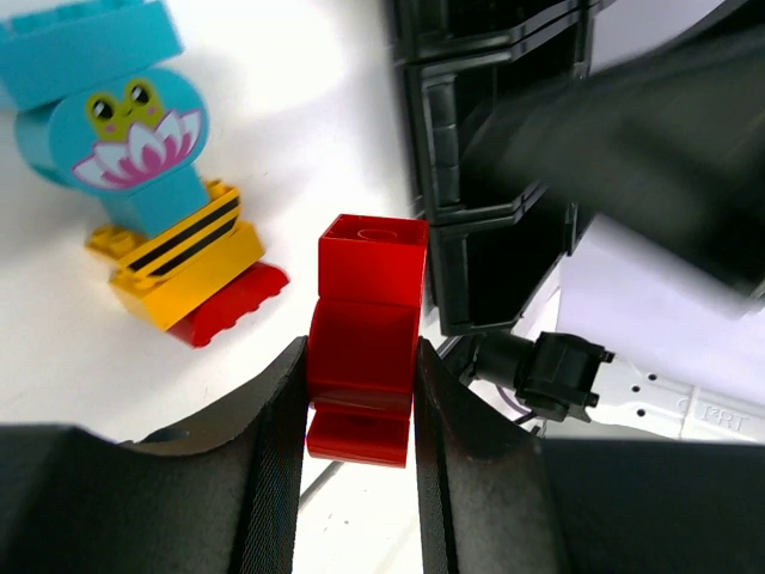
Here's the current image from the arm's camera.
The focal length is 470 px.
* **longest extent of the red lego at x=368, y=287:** 7.5 cm
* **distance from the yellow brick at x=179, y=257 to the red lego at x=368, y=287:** 10.4 cm
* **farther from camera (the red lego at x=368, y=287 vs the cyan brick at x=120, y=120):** the cyan brick
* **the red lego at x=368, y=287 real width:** 3.1 cm
